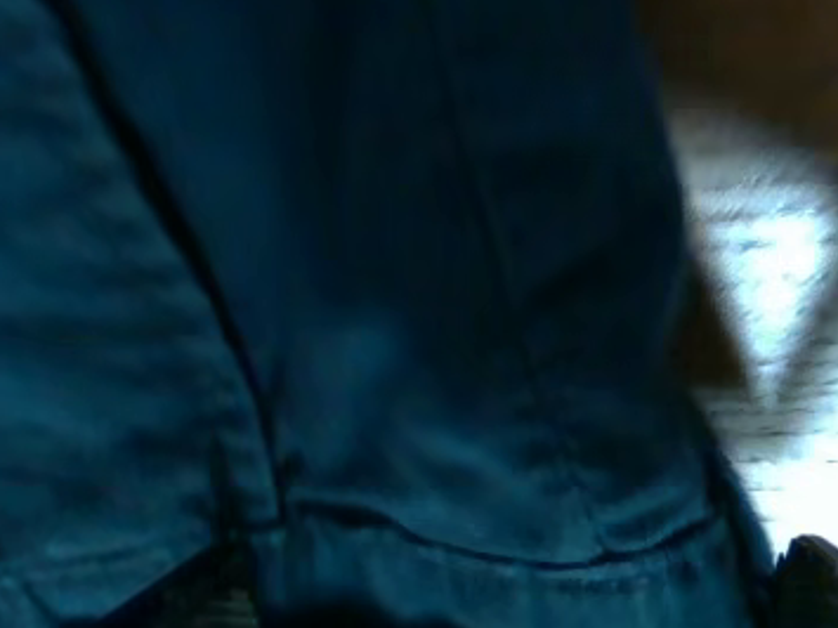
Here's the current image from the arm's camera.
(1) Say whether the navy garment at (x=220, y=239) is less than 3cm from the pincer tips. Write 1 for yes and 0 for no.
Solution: 0
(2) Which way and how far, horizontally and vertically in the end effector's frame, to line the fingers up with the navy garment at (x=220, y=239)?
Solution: left 3.6cm, up 3.8cm
